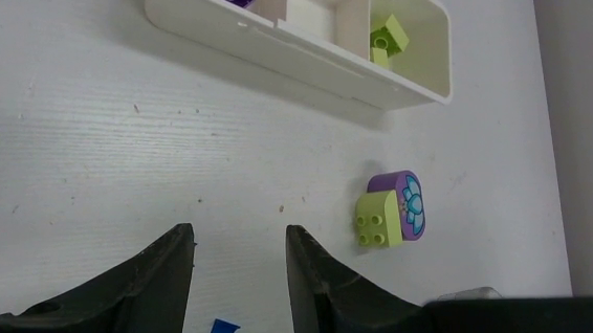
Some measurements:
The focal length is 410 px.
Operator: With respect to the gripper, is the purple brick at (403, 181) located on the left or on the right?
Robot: right
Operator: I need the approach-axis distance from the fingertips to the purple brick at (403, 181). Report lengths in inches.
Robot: about 5.9 in
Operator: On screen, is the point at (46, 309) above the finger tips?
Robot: no
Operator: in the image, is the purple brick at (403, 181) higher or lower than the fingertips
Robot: higher
